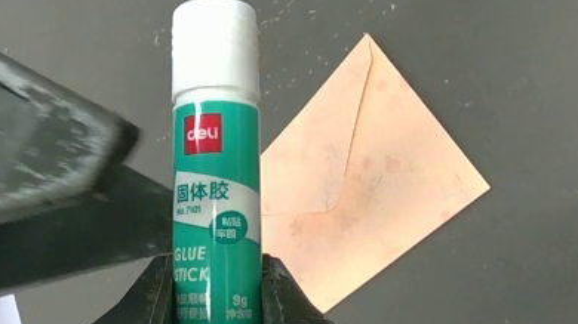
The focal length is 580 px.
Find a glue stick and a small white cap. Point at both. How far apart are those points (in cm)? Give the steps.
Glue stick: pixel (217, 206), depth ≈ 12.0 cm
Small white cap: pixel (214, 28), depth ≈ 12.7 cm
Offset across the image ≈ 3.9 cm
Depth offset = 12.7 - 12.0 = 0.7 cm
Distance = sqrt(offset across the image^2 + depth offset^2) = sqrt(3.9^2 + 0.7^2) = 4.0 cm
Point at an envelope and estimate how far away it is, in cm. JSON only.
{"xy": [365, 175], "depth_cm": 33.8}
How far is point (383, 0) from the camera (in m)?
0.327
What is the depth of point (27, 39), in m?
0.671
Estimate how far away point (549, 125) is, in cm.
26.6
